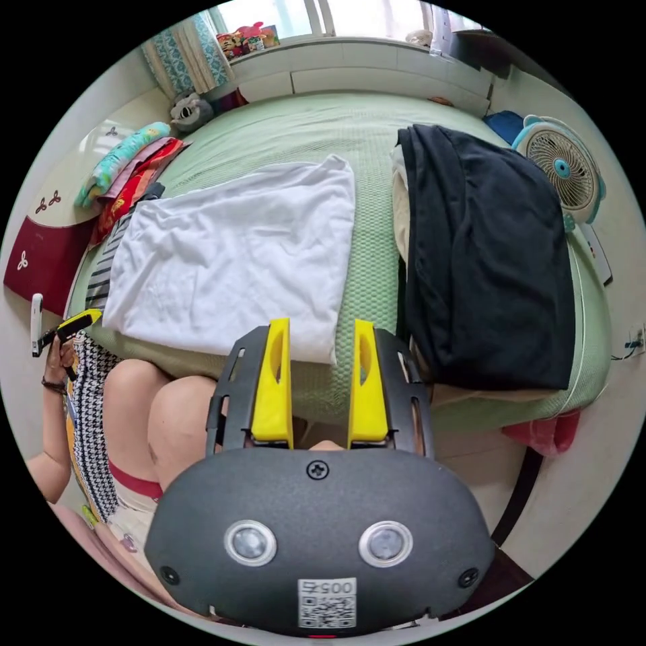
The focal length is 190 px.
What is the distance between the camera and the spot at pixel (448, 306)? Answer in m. Looks like 0.112 metres.
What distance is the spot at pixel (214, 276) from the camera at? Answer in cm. About 26.6 centimetres.
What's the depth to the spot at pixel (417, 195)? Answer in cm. It's about 14.9 centimetres away.
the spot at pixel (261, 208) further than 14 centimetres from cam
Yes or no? yes
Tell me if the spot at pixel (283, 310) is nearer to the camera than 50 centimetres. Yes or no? yes
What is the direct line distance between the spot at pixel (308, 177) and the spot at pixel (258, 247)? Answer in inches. Looks like 7.2 inches.
